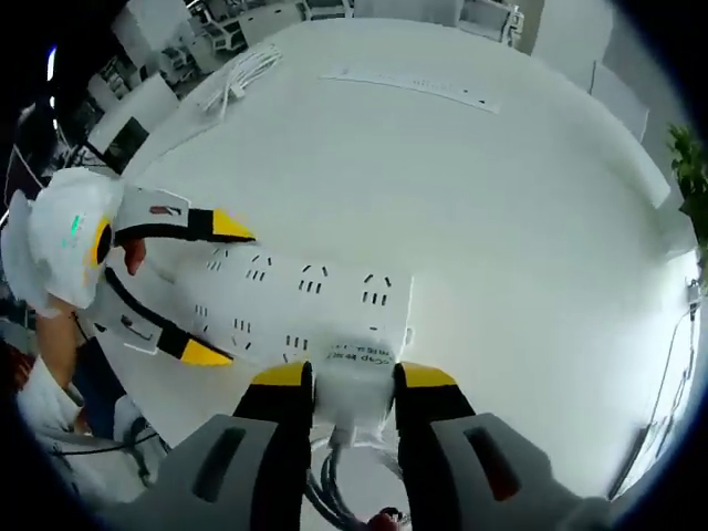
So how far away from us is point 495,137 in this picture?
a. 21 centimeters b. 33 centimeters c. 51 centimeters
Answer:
a
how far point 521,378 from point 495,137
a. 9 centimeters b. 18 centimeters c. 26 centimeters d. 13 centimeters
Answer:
c
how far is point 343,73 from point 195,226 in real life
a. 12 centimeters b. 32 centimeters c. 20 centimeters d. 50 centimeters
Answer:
b
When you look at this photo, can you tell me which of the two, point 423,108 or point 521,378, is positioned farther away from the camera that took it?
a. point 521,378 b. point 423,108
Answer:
b
